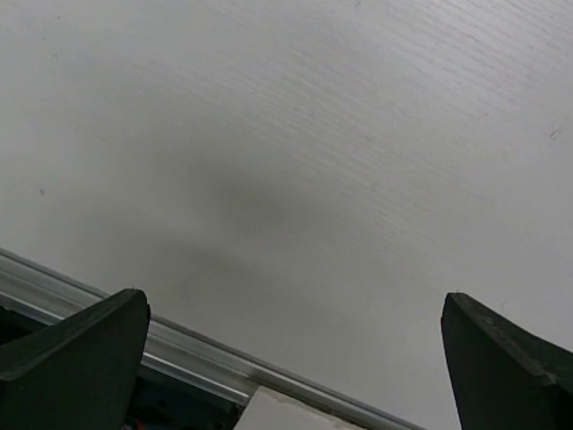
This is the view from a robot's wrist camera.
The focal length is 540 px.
The estimated depth of the point at (532, 110) from the camera is 27 cm.
The range from the camera to the point at (343, 0) is 26 cm.
When the point at (8, 349) and the point at (506, 236) are compared by camera distance, the farther is the point at (506, 236).
